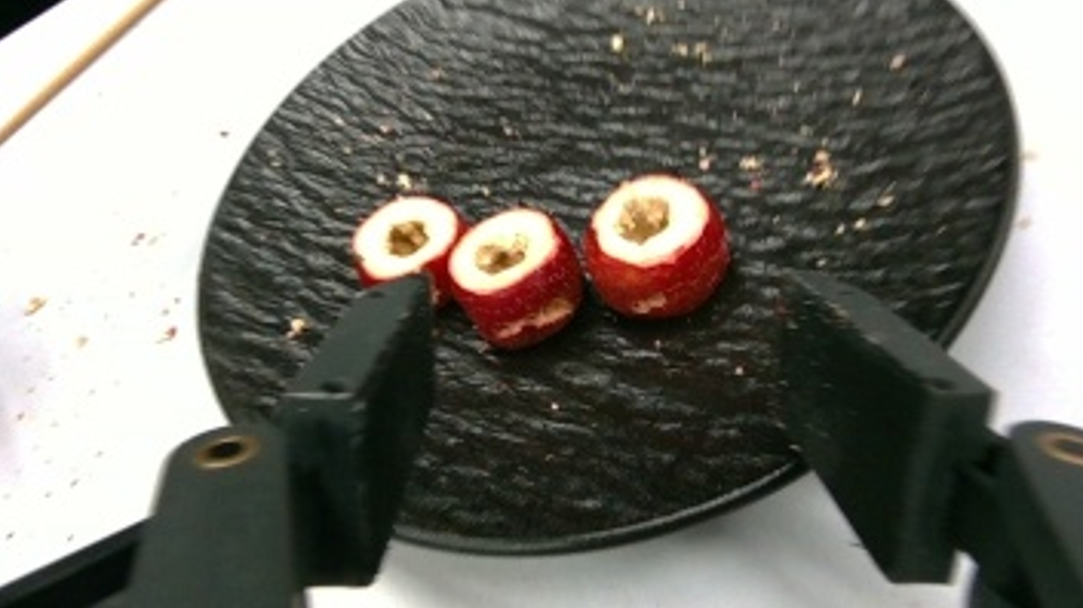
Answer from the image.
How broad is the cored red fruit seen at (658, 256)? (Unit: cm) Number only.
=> 3
